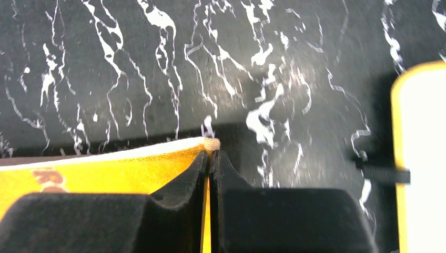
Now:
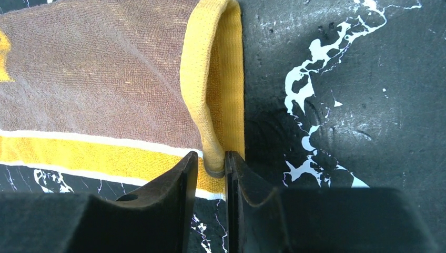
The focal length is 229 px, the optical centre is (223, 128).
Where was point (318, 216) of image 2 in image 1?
on the gripper
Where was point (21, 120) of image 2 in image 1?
out of view
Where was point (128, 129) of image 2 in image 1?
out of view
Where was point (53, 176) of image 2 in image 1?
out of view
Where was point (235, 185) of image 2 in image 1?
on the gripper
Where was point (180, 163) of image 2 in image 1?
on the gripper
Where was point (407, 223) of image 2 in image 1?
on the gripper
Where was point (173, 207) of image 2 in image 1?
on the gripper
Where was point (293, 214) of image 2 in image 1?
on the gripper
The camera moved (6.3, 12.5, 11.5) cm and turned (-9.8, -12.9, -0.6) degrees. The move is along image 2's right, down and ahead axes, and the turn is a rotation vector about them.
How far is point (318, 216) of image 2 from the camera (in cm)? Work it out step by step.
In image 1: it moves with the camera, so can't triangulate
Depth by eye ≈ 3.2 cm
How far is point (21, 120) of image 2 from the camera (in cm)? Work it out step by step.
In image 1: out of view, so can't triangulate
Depth by eye ≈ 22.0 cm
